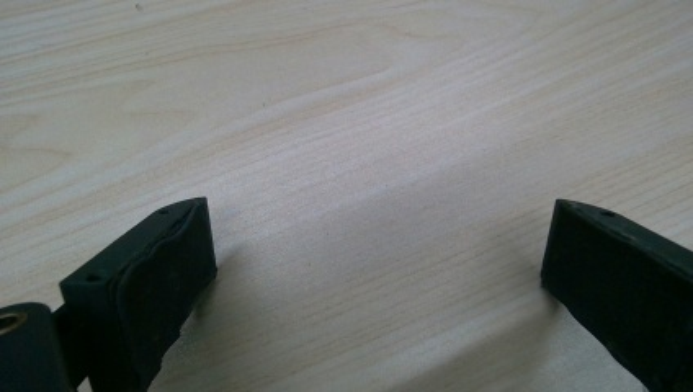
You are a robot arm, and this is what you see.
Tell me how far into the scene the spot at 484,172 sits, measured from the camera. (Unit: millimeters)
113 millimeters.
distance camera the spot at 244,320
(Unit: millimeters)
94 millimeters.
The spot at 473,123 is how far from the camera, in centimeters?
12.2 centimeters.
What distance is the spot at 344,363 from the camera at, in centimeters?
8.9 centimeters.
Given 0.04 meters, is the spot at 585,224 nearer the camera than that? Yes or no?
No.
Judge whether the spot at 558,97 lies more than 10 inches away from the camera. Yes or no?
No.
